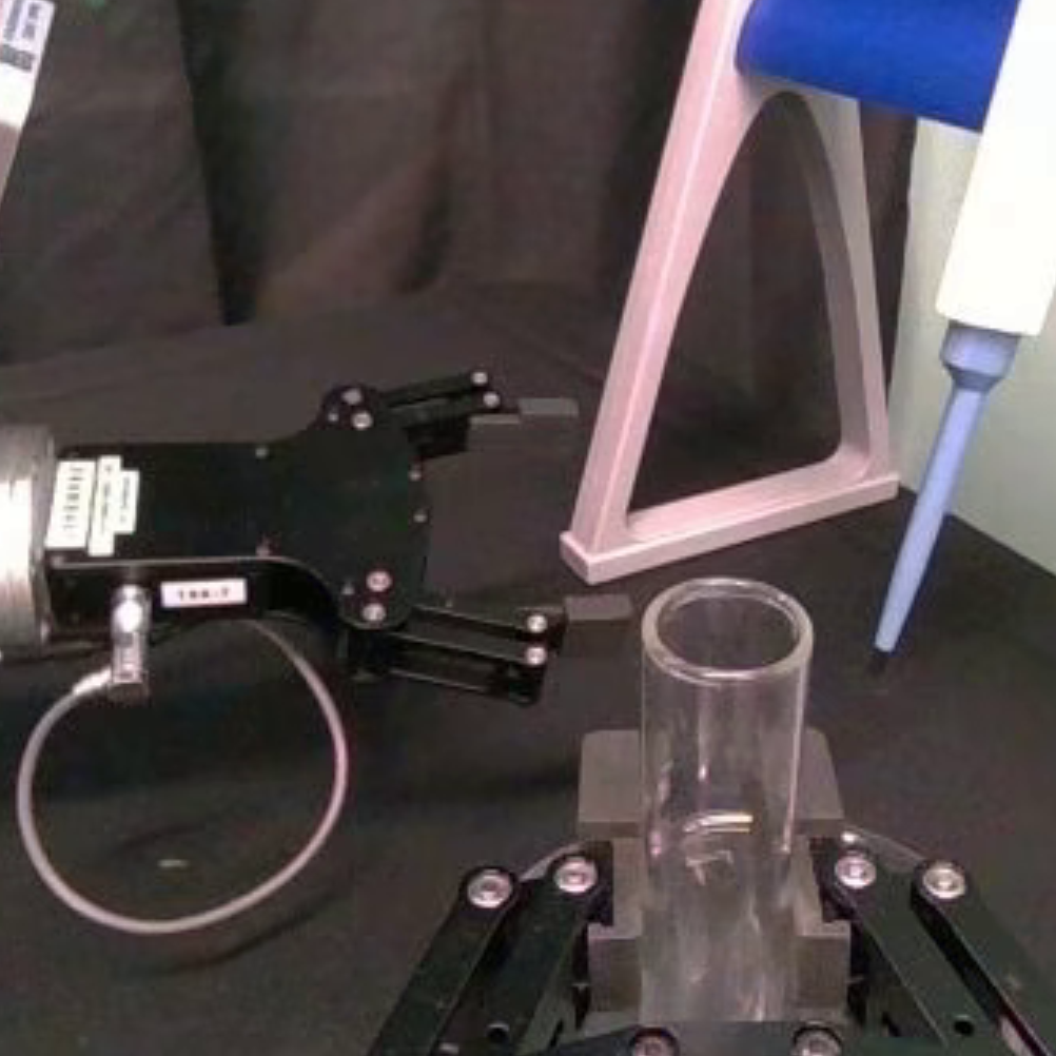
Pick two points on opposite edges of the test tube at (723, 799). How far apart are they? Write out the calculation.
Physical size ≈ 1.6 cm
Edge pixels: (648, 799), (796, 800)
Size in pixels = √((796 − 648)² + (800 − 799)²) = 148 px
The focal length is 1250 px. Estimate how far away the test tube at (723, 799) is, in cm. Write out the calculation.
Depth = focal length × physical size / size in pixels = 1250 × 1.6 / 148 = 13.5 cm
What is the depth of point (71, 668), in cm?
45.3
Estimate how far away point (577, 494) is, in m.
0.580
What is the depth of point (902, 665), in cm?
47.8
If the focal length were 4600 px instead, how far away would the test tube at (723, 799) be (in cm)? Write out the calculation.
Depth = focal length × physical size / size in pixels = 4600 × 1.6 / 148 = 49.7 cm
